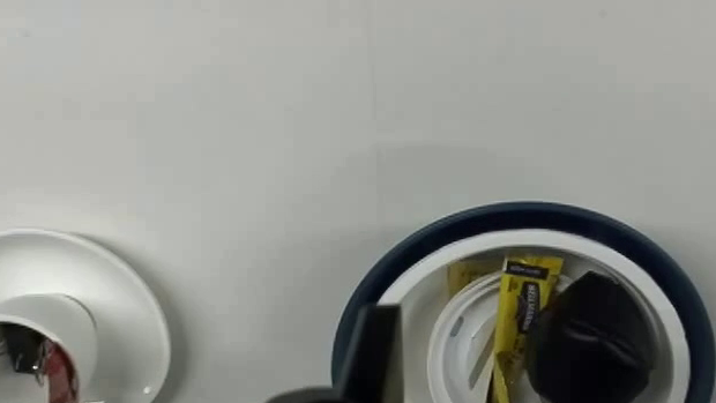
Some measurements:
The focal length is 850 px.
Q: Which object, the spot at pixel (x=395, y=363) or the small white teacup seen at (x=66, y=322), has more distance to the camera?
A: Farther: the small white teacup seen at (x=66, y=322)
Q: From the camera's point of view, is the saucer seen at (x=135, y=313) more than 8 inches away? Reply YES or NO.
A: YES
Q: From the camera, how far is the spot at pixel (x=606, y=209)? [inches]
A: Around 16.0 inches.
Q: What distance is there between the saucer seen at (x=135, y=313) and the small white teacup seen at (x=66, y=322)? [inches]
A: ~1.3 inches
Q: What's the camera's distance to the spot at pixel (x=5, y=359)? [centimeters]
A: It's about 43.8 centimeters away.
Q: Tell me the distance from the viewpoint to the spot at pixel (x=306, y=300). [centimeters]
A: It's roughly 44.7 centimeters from the lens.
